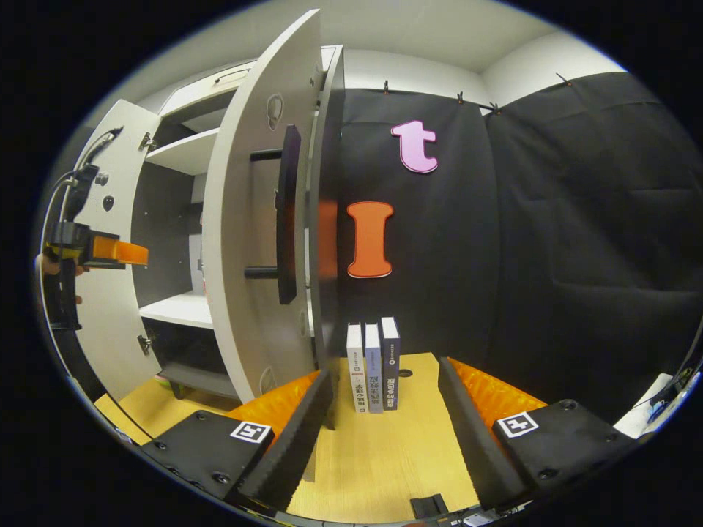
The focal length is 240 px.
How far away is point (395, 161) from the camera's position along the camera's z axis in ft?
2.713

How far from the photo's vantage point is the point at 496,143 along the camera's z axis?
0.805m

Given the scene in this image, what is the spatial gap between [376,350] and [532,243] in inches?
29.51

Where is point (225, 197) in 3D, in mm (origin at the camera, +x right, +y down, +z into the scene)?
(-78, -45, 123)

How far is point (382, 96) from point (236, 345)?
119.8 centimetres

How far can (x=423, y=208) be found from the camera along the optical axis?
0.835m

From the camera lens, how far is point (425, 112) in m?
0.815

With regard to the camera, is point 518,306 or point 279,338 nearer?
point 279,338

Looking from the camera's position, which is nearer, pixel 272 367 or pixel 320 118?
pixel 272 367

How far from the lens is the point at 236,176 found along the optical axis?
13.1 centimetres

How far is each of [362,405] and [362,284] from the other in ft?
1.590

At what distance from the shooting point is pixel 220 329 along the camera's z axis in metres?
0.127

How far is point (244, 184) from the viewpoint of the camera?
0.146 metres

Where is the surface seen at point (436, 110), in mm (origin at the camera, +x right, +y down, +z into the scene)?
(371, -827, 813)

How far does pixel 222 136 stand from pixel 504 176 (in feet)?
3.512

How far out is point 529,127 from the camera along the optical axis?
60.9 cm

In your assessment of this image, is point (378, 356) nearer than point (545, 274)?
Yes
